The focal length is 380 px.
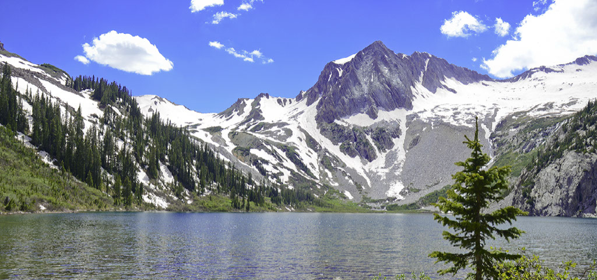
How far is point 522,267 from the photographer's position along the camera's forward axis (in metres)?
21.0

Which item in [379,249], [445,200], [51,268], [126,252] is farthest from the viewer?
[379,249]

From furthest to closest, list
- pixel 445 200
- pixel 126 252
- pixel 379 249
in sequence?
pixel 379 249, pixel 126 252, pixel 445 200

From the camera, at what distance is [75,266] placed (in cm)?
4494

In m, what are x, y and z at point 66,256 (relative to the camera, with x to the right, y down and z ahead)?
(-30.73, 15.38, 50.62)

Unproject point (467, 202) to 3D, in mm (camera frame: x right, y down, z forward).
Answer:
(10831, 4022, 24562)

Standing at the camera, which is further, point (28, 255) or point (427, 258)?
point (427, 258)

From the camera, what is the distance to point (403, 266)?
54000mm

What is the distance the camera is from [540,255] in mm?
64312

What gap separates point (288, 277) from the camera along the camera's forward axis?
1786 inches

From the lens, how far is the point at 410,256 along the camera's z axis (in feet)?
207

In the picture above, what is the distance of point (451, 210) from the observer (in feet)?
81.1

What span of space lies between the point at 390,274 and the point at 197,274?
78.3 feet

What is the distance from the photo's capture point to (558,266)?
54594mm

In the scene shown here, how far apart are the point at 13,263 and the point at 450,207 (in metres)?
47.3

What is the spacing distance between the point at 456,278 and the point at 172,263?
36.5 meters

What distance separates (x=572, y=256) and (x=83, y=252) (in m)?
76.9

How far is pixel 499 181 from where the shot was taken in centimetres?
2388

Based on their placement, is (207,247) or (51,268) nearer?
(51,268)

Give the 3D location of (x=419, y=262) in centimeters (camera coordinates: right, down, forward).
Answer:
(1815, 1842, 5744)

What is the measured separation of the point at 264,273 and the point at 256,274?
129cm

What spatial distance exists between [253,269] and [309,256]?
13.2 metres
